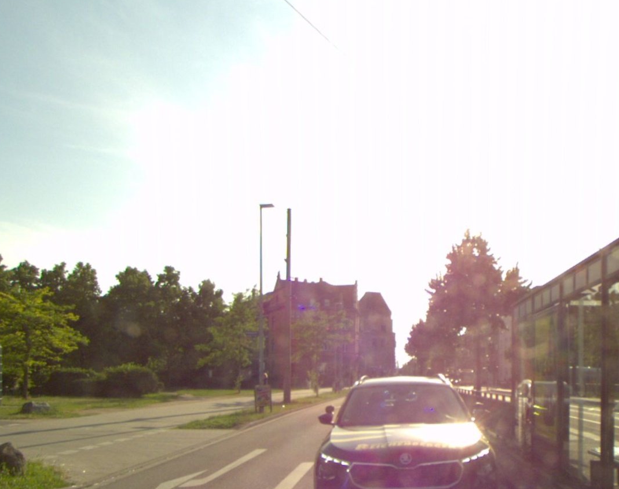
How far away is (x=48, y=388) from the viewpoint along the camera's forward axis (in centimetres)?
3949

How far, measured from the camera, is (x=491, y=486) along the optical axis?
423 centimetres

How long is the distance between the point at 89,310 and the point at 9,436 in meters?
39.4

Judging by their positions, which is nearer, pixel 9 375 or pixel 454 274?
pixel 454 274

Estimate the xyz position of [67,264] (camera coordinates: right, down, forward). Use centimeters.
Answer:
(-2315, 264, 5753)

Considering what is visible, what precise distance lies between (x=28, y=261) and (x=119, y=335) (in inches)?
356

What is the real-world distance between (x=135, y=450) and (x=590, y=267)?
10168 mm

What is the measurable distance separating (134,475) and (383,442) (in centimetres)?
617

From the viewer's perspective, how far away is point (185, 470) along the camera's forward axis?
31.0 ft

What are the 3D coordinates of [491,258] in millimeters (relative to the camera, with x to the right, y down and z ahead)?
(5942, 389, 16706)

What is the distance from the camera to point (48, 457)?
10809 mm

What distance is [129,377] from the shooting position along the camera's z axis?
35.3m

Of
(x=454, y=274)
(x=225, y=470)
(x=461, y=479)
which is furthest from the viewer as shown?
(x=454, y=274)

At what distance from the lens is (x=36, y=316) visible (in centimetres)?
3066

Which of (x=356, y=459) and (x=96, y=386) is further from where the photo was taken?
(x=96, y=386)

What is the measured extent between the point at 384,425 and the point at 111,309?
51648 millimetres

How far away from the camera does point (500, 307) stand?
51.7ft

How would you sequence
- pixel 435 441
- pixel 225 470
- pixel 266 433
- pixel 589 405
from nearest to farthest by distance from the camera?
pixel 435 441 → pixel 225 470 → pixel 266 433 → pixel 589 405

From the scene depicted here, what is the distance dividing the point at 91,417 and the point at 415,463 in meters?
18.0

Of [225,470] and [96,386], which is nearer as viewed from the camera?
[225,470]

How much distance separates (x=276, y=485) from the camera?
25.7 feet

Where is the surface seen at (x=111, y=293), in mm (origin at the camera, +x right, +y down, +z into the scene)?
(-19334, 5380, 57416)

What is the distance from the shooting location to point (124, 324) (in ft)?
185
